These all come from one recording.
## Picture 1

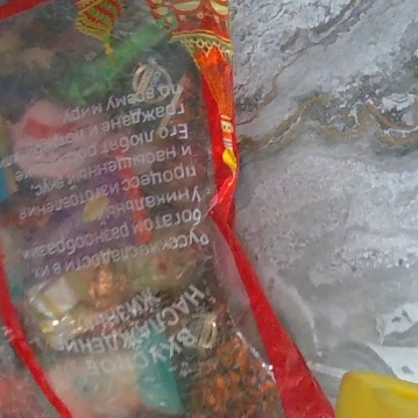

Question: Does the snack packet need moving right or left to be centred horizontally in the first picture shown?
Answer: right

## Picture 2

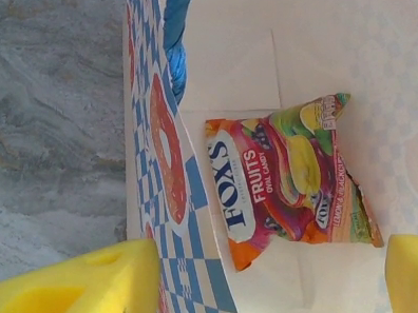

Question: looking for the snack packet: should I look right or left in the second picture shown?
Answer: right

